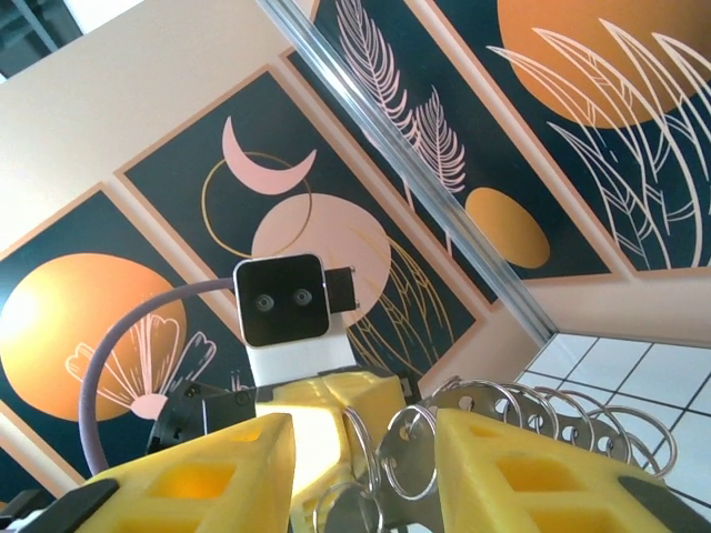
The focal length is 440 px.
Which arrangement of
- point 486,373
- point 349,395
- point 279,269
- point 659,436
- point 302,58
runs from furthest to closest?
point 486,373, point 302,58, point 659,436, point 279,269, point 349,395

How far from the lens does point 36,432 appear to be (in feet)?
2.125

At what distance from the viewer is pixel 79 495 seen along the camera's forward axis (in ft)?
0.198

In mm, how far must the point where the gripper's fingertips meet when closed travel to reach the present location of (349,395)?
40

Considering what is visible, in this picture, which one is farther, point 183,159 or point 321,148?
point 321,148

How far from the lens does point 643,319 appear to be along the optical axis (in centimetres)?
65.3

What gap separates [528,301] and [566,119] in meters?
0.426

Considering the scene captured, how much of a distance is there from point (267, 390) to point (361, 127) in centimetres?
71.8

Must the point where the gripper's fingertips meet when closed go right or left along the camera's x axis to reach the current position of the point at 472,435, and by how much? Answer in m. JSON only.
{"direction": "right", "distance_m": 0.018}

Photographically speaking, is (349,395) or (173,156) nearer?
(349,395)

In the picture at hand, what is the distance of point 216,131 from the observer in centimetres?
74.8

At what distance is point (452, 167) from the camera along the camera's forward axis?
2.483ft

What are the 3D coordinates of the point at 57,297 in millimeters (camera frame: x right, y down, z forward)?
(-456, 40, 666)

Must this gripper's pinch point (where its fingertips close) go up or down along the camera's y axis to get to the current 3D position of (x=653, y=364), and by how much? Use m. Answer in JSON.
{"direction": "down", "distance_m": 0.095}

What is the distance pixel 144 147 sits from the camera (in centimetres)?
71.4

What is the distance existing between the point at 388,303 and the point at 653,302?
41.2 cm

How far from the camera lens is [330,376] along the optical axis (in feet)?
0.595

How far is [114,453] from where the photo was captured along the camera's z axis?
675 mm

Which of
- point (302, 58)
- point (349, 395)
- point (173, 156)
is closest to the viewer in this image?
point (349, 395)

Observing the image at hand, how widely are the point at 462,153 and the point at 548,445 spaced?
691 millimetres

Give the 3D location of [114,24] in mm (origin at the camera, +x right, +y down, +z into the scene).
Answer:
(-392, -402, 709)

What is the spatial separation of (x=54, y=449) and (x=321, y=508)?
71.4 cm

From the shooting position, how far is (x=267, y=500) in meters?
0.069

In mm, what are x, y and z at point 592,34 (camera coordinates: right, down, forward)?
(234, -233, 428)

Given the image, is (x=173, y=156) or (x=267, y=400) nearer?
(x=267, y=400)

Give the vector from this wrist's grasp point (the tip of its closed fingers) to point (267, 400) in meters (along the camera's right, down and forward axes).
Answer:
(-0.032, 0.010, 0.058)

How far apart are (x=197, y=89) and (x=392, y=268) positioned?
46.2 cm
